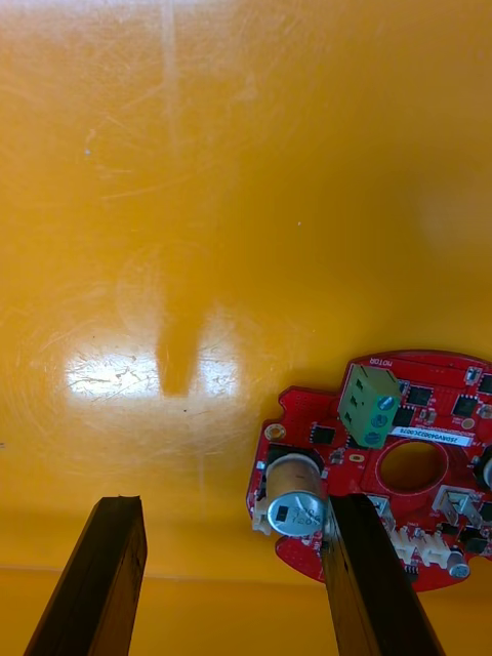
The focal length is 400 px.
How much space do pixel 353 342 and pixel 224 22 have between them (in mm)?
79

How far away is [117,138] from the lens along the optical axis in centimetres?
8.7

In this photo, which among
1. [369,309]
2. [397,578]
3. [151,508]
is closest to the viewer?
[397,578]

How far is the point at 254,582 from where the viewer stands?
0.539ft

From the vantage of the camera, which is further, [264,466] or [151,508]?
[151,508]

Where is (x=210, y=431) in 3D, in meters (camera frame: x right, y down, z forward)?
(-0.008, 0.035, 0.126)

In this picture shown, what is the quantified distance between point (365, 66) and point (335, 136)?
0.54 inches

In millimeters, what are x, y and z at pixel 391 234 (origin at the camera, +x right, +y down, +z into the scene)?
(36, -20, 94)

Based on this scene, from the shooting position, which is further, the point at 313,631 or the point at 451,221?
the point at 313,631

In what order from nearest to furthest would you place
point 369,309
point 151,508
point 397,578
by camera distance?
1. point 397,578
2. point 369,309
3. point 151,508

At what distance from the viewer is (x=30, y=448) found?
13.4 cm

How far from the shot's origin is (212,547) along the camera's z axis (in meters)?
0.16

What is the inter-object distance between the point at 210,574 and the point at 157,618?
1.01 inches

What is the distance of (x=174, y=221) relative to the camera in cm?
9.5

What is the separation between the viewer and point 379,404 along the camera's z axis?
0.10 meters

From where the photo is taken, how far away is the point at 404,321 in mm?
105

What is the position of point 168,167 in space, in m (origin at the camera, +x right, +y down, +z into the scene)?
(-0.015, -0.033, 0.089)

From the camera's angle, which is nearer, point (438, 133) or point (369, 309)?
point (438, 133)

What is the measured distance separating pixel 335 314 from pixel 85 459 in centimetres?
9.6

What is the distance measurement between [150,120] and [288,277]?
0.05m

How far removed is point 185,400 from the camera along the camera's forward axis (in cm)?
12.1

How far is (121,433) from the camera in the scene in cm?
12.9
